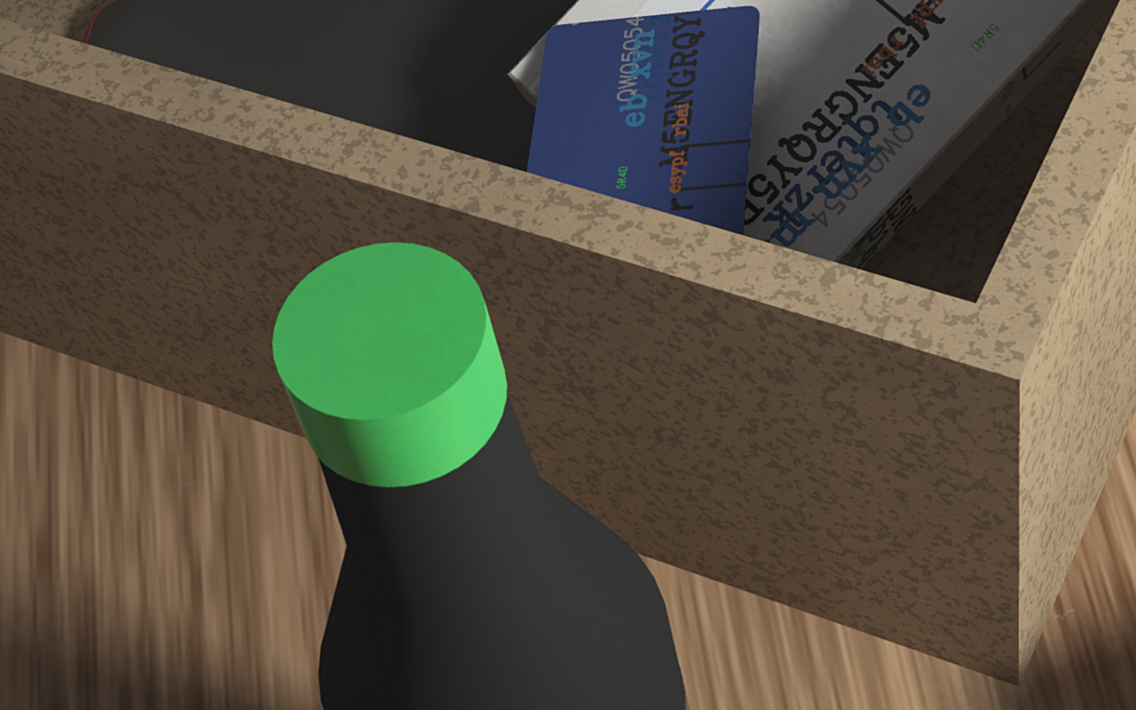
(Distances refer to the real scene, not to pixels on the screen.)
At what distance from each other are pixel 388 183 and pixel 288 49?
188mm

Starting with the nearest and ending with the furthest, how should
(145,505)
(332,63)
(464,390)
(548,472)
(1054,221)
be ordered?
1. (464,390)
2. (1054,221)
3. (548,472)
4. (145,505)
5. (332,63)

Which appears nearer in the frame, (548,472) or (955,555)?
(955,555)

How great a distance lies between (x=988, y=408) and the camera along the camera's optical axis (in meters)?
0.467

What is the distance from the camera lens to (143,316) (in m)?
0.605

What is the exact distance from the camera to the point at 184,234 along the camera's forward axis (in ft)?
1.839

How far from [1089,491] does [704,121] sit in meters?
0.125

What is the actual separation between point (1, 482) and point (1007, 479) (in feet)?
0.878

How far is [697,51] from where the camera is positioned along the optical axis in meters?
0.605

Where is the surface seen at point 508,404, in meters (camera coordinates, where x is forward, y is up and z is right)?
(0.358, -0.007, -0.009)

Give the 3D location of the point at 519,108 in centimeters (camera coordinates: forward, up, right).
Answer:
(65.7, 6.5, -1.3)

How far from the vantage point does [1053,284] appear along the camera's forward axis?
1.529 feet

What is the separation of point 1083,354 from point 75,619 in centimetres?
25.0

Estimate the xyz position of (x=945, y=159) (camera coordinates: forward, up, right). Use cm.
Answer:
(59.8, 4.7, 9.1)

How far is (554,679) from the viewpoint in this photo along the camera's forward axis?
388 millimetres

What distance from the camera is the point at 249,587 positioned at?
1.955 ft

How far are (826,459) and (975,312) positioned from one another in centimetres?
5.8

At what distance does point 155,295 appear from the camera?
23.33 inches

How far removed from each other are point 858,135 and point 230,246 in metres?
0.154

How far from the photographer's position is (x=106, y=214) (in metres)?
0.570

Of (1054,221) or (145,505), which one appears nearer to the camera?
(1054,221)

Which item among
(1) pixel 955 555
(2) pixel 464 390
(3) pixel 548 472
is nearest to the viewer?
(2) pixel 464 390

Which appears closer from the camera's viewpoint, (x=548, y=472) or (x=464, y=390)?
(x=464, y=390)
